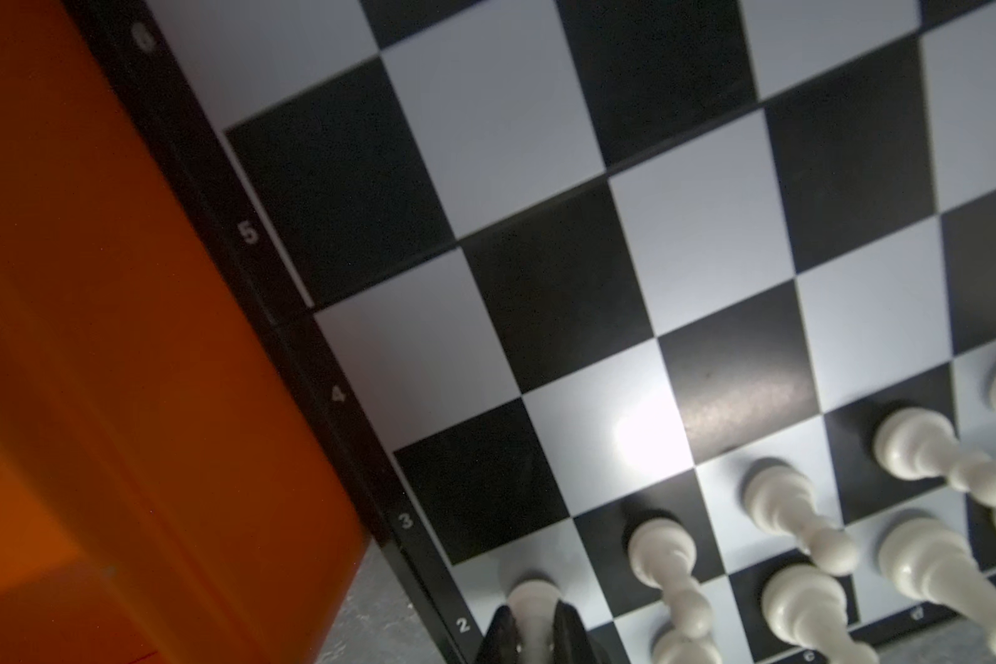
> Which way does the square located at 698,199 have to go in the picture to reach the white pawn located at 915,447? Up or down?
down
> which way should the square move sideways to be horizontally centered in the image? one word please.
left
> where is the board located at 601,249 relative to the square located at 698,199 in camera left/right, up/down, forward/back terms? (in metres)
left by 0.019, then down by 0.009, then forward by 0.001
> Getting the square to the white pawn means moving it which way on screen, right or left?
right
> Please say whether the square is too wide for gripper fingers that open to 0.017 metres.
Yes.
